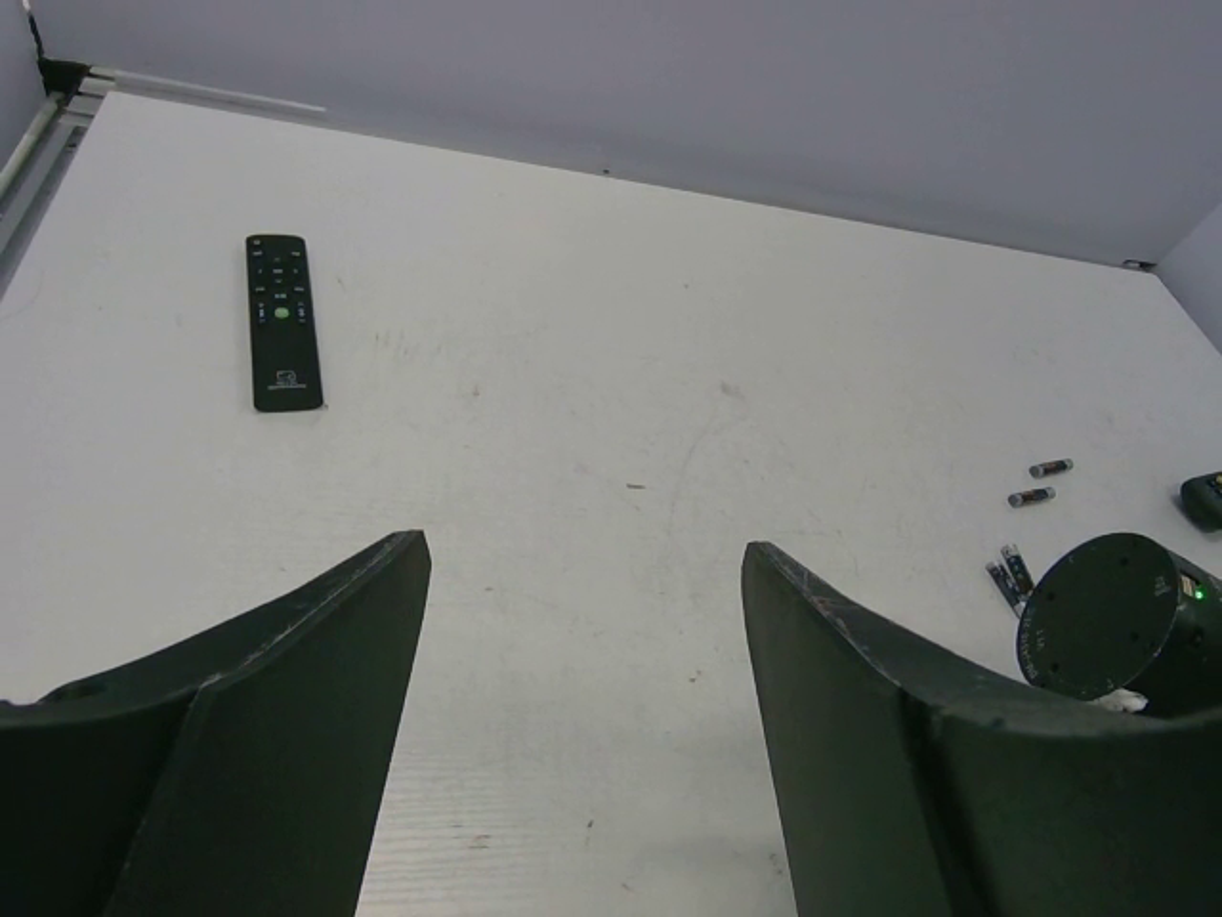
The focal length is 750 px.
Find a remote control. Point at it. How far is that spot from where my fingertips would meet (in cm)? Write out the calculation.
Where the fingertips would meet: pixel (581, 553), depth ≈ 14.9 cm
Remote control: pixel (277, 268), depth ≈ 51.0 cm
Ahead = object depth - fingertip depth = 51.0 - 14.9 = 36.1 cm
Right of the fingertips ≈ -22.0 cm
Down from the fingertips ≈ -15.3 cm
Total distance = √(ahead² + right² + down²) = √(36.1² + (-22.0)² + (-15.3)²) = 45.0 cm
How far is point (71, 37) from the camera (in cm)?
59.6
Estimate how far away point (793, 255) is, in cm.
70.2
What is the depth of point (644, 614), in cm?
43.9
